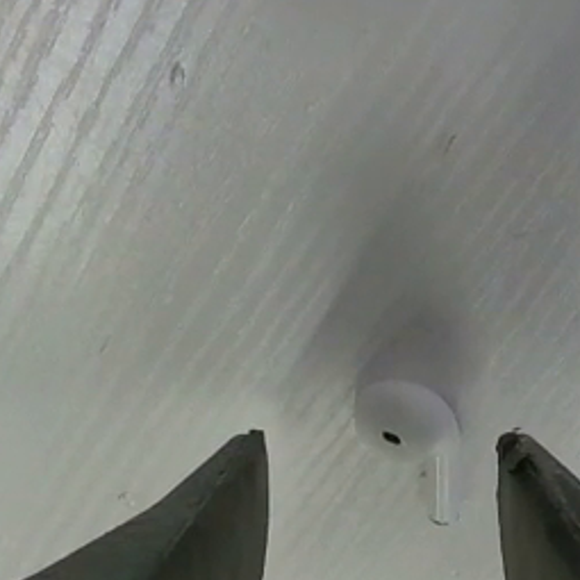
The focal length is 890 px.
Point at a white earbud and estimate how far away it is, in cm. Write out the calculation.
Pixel: (406, 421)
Edge pixels: (399, 461), (453, 415)
Span in the image = sqrt((453 - 399)**2 + (461 - 415)**2) = 71 px
Physical span ~ 1.3 cm
Depth = focal length * physical span / span in the image = 890 * 1.3 / 71 = 16.3 cm
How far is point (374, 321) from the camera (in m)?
0.16
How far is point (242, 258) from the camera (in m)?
0.15
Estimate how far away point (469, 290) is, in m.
0.15
